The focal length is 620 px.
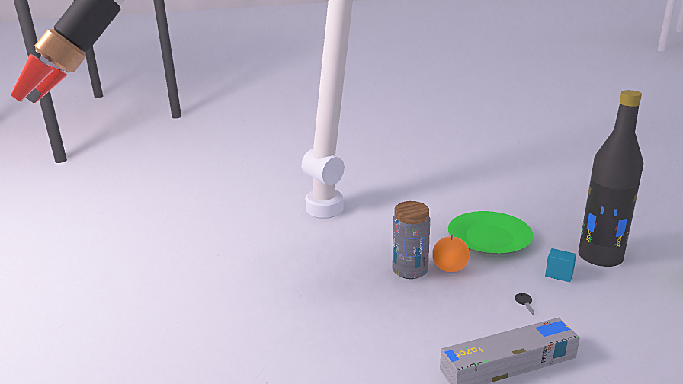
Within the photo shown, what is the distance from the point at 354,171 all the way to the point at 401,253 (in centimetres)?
45.2

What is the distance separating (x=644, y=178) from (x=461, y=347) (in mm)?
781

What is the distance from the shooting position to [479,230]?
3.891 feet

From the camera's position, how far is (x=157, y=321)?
0.971 meters

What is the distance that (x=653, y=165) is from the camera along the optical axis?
4.714 ft

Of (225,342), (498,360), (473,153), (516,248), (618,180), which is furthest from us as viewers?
(473,153)

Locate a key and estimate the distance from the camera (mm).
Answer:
(524, 301), 985 mm

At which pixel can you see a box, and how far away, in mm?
[509,353], 827 mm

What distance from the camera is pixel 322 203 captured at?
1.237m

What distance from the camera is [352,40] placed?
2.667 m

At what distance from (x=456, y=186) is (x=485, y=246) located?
26.0 cm

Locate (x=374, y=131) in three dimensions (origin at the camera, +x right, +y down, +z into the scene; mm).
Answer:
(91, -165, 1683)

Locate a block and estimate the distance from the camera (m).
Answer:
(560,265), 1.027 m

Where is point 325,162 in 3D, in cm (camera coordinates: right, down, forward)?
(-3.0, -5.7, 119.8)

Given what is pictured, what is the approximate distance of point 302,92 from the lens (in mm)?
2014

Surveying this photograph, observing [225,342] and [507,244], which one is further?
[507,244]

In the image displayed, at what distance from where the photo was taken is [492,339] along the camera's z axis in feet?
2.799

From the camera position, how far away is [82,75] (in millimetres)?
2268

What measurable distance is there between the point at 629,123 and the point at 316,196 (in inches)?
23.15

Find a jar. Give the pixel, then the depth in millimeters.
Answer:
(411, 239), 1012 millimeters

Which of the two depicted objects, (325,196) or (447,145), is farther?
(447,145)
